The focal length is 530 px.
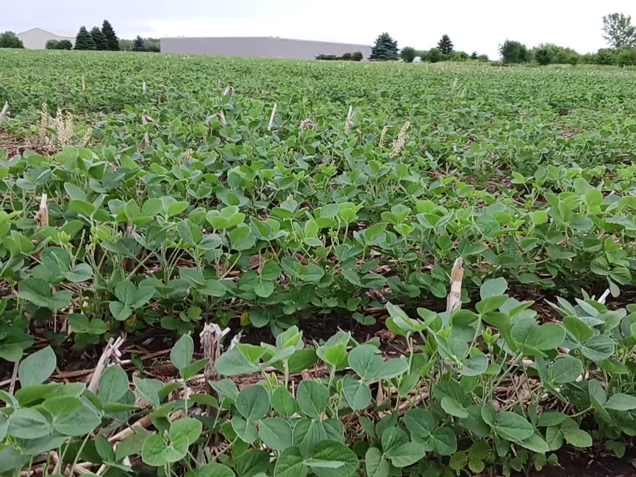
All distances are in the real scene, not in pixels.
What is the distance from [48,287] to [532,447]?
1.17 meters

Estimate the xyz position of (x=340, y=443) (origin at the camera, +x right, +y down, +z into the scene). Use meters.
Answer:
(0.04, 0.34, 0.87)

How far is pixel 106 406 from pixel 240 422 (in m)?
0.22

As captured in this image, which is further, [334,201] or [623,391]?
[334,201]

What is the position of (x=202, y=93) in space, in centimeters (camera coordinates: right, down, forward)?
(-119, -151, 558)

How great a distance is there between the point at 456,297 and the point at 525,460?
0.39 meters

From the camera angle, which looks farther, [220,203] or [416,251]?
[220,203]

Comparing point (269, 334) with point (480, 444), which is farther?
point (269, 334)

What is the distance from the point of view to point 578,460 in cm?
112

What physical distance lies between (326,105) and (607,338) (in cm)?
441

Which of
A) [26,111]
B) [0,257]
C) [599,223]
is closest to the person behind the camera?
[0,257]

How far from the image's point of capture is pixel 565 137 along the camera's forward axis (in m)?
4.45

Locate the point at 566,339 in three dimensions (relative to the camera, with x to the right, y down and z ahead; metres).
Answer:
(0.51, 0.21, 1.05)

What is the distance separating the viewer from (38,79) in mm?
6853

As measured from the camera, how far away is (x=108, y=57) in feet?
49.7

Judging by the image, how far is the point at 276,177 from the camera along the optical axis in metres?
2.34

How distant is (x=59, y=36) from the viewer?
67.0 metres

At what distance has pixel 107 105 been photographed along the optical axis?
513 centimetres

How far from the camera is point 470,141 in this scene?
4101mm

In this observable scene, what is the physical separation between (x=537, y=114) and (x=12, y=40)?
52647 mm

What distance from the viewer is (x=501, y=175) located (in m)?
3.34

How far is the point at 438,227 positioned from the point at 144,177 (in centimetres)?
121

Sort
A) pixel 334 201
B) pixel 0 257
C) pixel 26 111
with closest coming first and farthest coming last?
pixel 0 257, pixel 334 201, pixel 26 111
